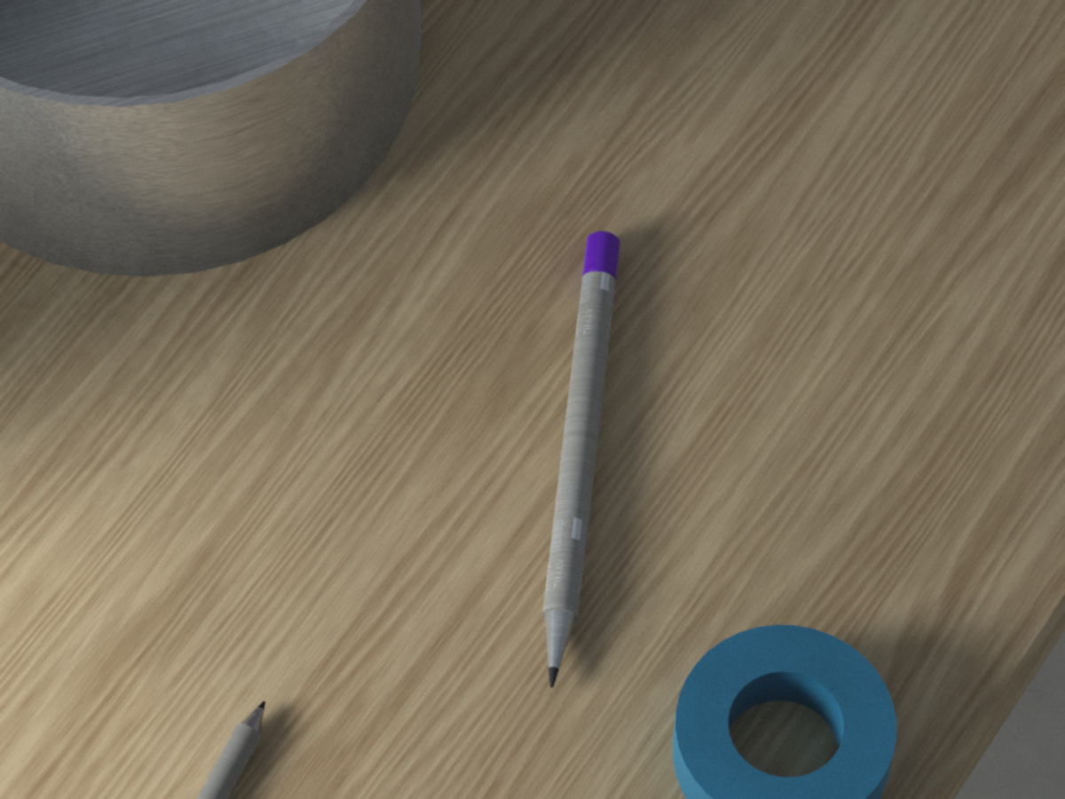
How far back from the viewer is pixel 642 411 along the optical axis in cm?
112.4

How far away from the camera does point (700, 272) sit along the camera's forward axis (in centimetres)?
114.8

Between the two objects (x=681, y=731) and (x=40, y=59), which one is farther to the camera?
(x=40, y=59)

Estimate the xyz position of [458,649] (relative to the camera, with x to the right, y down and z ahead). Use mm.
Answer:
(-21, 71, 1085)

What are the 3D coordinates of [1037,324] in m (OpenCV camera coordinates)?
(0.151, -0.022, 1.140)

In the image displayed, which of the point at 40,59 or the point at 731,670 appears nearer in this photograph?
the point at 731,670

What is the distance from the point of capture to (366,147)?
1.146 m

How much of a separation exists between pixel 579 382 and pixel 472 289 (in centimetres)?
5.0

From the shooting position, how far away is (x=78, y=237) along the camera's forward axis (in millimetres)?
1128

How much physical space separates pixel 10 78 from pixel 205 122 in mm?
123

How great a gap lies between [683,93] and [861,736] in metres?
0.231

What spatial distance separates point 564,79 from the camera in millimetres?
1182

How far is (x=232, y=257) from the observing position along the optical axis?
114.4 centimetres

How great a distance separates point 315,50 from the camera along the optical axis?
3.520 ft

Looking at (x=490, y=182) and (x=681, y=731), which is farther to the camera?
(x=490, y=182)

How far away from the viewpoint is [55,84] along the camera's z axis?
46.21 inches

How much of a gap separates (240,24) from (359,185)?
0.070m

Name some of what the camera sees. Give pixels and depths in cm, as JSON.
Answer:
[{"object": "pen", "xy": [579, 445], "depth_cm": 110.6}]
